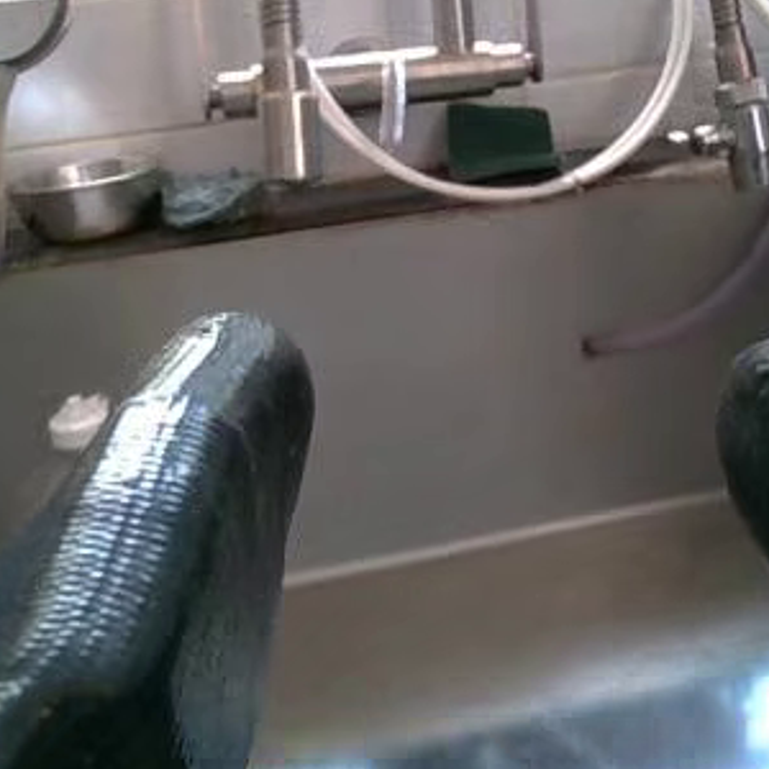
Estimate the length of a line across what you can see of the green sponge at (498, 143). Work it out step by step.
True span ~ 6.2 cm
Edges: (447, 143), (552, 143)
Apparent span = 552 - 447 = 105 px
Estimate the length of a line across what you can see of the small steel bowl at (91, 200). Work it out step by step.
True span ~ 7.2 cm
Edges: (21, 212), (158, 190)
Apparent span = sqrt((158 - 21)**2 + (212 - 190)**2) = 139 px
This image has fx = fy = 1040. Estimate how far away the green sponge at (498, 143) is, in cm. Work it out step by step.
Depth = focal length * true span / apparent span = 1040 * 6.2 / 105 = 61.4 cm
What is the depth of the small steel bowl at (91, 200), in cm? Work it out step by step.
Depth = focal length * true span / apparent span = 1040 * 7.2 / 139 = 53.9 cm
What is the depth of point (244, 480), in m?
0.07
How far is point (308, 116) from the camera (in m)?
0.39
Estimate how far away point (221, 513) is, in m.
0.07
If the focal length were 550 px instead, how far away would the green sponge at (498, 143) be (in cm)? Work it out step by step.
Depth = focal length * true span / apparent span = 550 * 6.2 / 105 = 32.5 cm
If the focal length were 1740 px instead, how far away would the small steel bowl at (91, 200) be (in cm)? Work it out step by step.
Depth = focal length * true span / apparent span = 1740 * 7.2 / 139 = 90.1 cm
